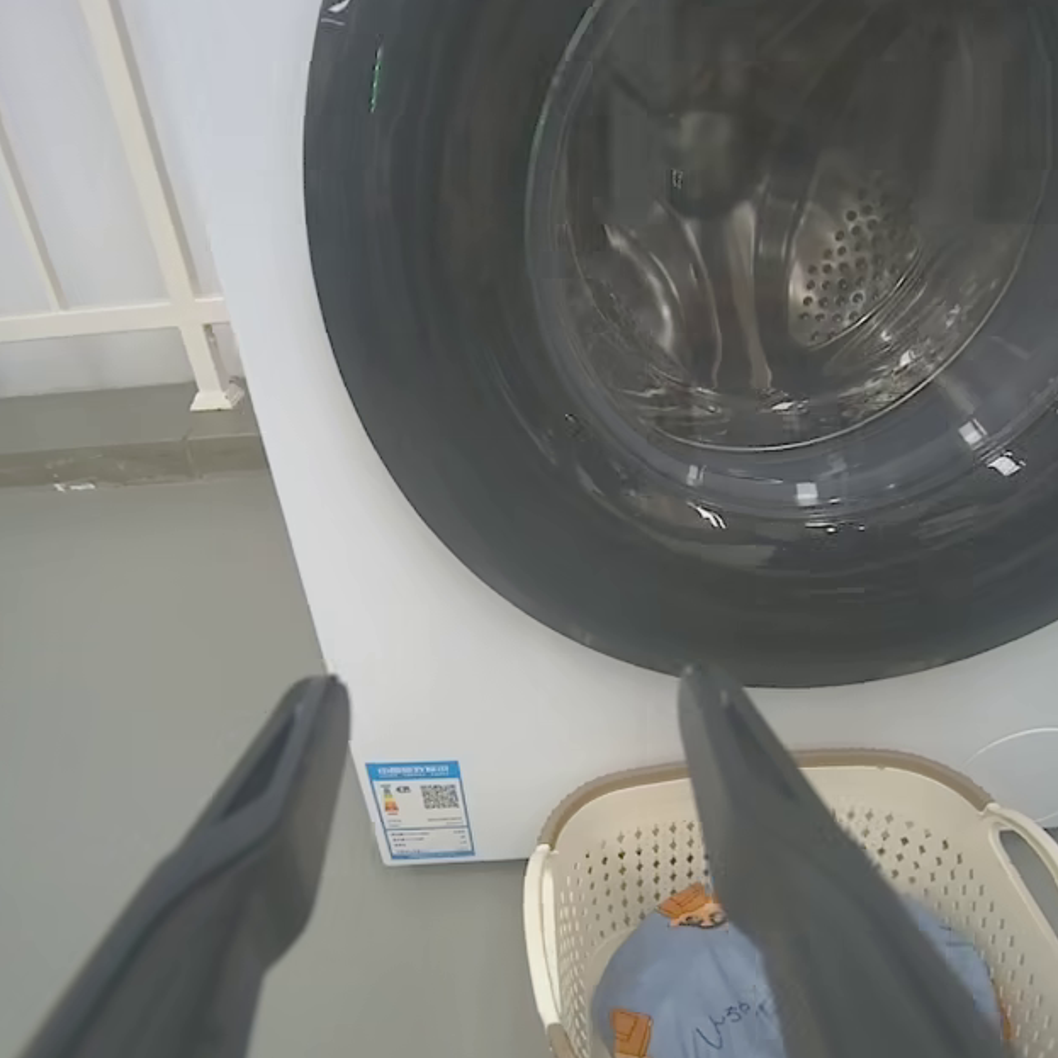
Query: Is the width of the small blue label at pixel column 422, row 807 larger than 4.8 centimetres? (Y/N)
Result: Y
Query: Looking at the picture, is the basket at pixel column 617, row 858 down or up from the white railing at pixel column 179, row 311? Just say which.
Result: down
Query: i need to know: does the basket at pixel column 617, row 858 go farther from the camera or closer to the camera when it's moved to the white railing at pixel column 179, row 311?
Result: farther
